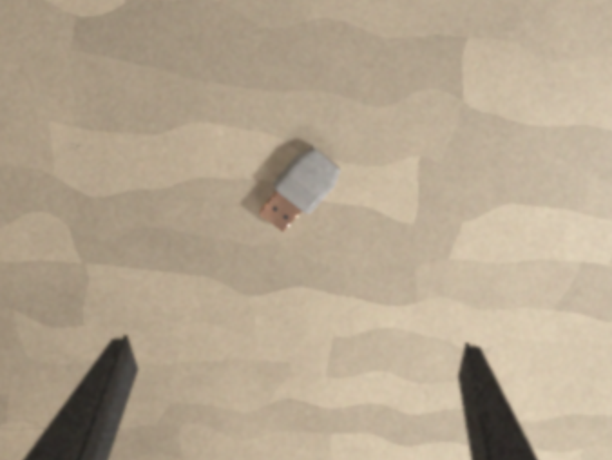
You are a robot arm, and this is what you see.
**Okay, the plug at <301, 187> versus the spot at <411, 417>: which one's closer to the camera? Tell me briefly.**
Should be the plug at <301, 187>.

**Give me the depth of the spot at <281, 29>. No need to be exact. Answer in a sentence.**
I'd estimate 22 cm.

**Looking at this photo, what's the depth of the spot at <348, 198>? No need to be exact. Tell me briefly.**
Approximately 24 cm.

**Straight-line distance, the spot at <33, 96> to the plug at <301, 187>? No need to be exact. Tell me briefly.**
~10 cm

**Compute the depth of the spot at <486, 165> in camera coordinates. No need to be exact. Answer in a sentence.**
It's 24 cm away.

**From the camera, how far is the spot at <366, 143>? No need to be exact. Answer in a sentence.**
I'd estimate 23 cm.

